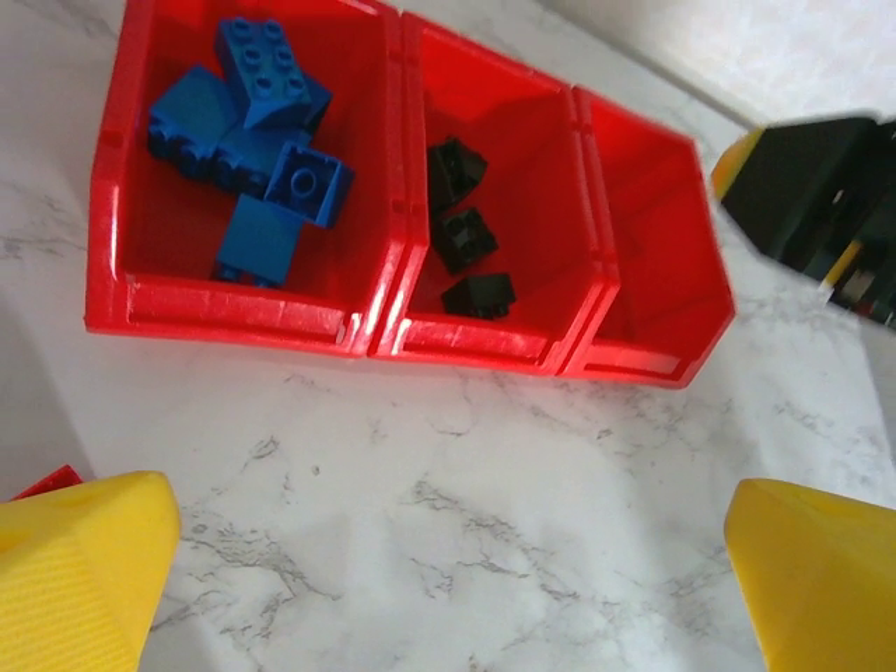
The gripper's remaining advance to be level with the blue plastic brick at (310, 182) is 20.0 centimeters.
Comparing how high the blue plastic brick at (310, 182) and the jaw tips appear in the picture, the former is higher.
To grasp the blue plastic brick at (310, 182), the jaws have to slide left.
